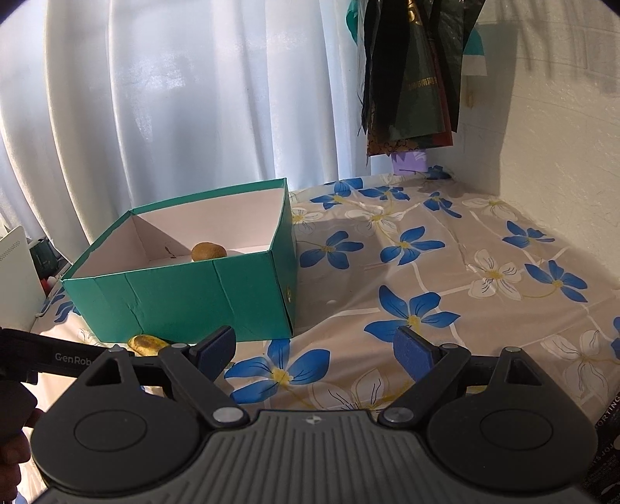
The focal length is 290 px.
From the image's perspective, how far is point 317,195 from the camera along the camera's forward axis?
0.605 m

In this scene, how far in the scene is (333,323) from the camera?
1.011ft

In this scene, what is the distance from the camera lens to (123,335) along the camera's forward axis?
11.82 inches

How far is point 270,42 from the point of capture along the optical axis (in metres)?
0.475

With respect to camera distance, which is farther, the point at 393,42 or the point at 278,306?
the point at 393,42

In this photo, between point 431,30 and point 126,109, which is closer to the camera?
point 431,30

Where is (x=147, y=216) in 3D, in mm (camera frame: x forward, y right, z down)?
(431, -282, -77)

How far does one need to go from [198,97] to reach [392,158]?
0.419 metres

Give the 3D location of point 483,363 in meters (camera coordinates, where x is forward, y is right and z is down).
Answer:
(0.078, 0.055, 0.033)

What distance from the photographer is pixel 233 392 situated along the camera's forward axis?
0.248 meters

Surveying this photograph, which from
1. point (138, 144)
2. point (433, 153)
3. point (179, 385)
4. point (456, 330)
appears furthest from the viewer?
point (433, 153)

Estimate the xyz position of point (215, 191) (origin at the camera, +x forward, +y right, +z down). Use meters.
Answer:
(0.418, -0.149, -0.107)

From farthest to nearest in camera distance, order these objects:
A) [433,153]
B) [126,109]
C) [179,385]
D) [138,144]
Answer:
[433,153]
[138,144]
[126,109]
[179,385]

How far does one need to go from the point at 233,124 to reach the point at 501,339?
2.010 feet

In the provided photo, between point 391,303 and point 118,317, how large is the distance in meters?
0.323

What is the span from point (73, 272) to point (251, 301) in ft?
0.838

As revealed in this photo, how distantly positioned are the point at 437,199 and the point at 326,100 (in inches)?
12.63

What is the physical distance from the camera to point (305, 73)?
1.716ft

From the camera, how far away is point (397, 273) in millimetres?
359

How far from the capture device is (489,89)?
1.375ft

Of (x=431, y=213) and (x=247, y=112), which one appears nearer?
(x=431, y=213)

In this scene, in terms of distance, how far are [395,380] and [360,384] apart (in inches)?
1.25

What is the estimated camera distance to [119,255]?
39.0 cm
